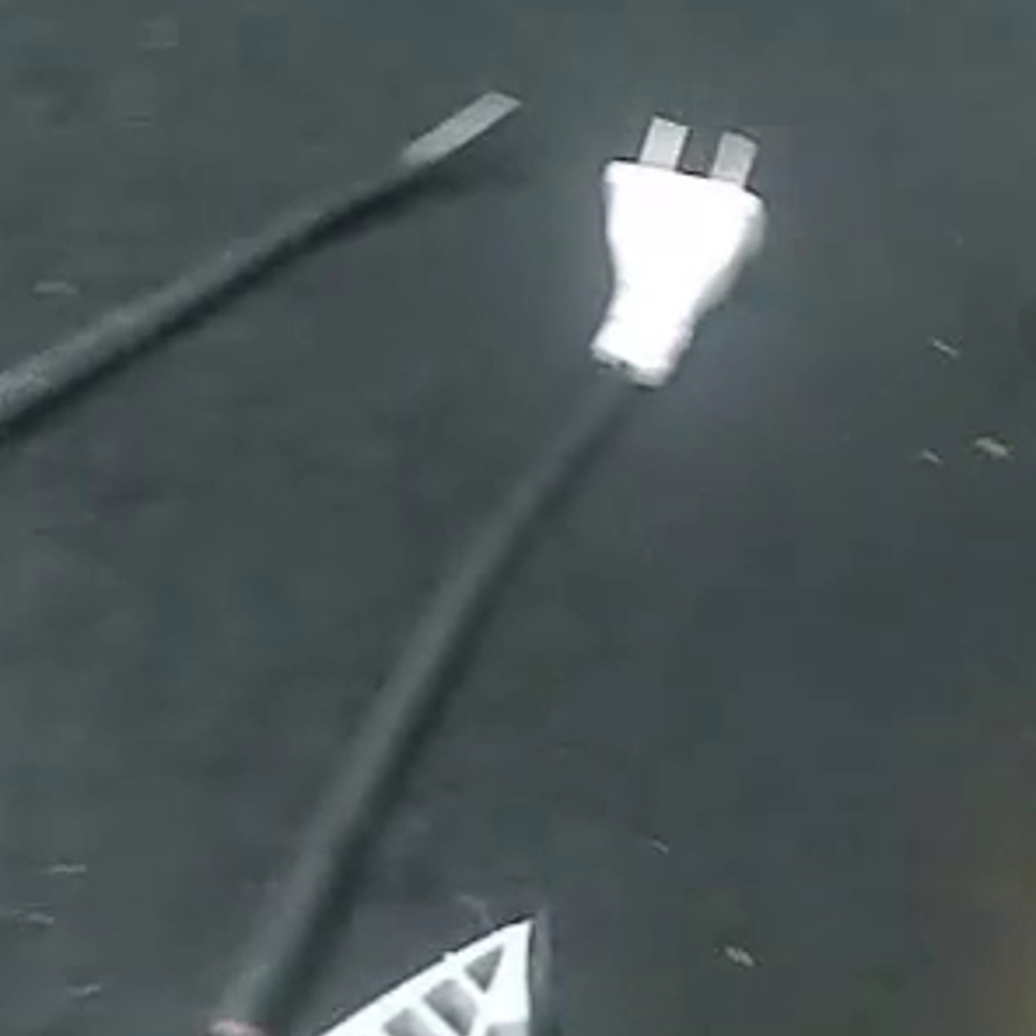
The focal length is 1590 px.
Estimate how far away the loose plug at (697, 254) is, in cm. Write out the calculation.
Physical size ≈ 2.6 cm
Edges: (609, 249), (749, 258)
Size in pixels = √((749 − 609)² + (258 − 249)²) = 140 px
Distance = focal length × physical size ÷ size in pixels = 1590 × 2.6 ÷ 140 = 29.5 cm
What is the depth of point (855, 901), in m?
0.22
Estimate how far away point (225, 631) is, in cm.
22.4
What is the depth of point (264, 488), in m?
0.24
